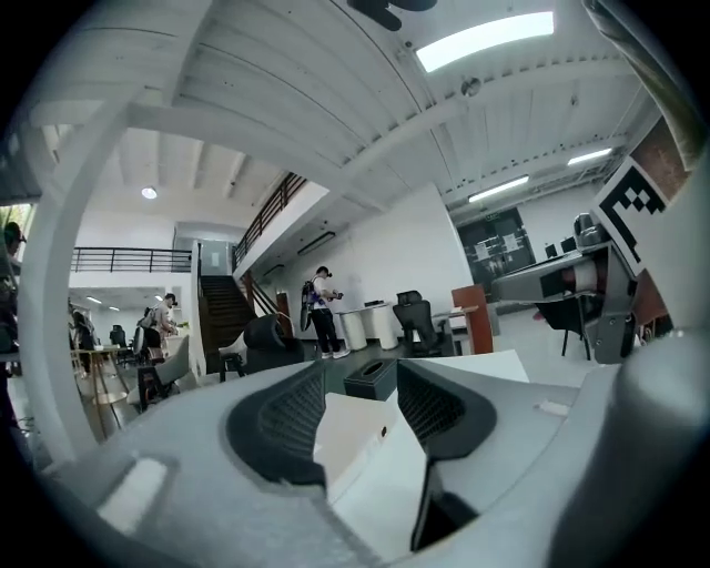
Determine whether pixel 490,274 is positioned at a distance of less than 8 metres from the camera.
yes
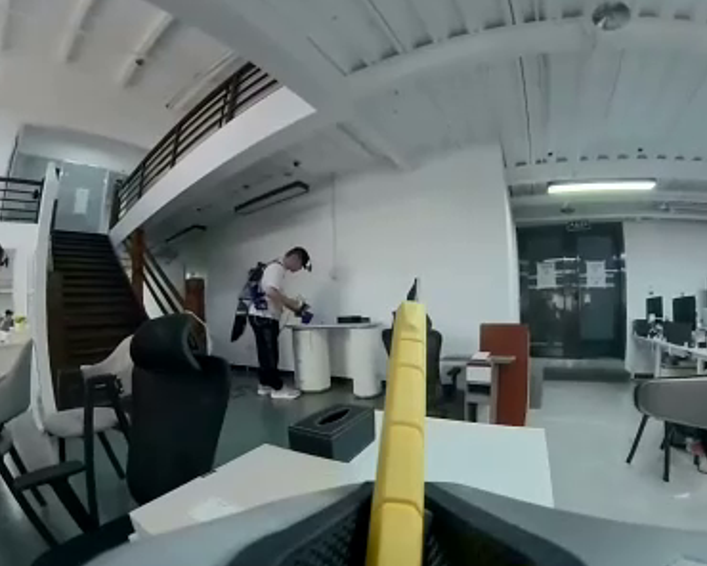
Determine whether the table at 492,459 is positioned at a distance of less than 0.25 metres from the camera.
no
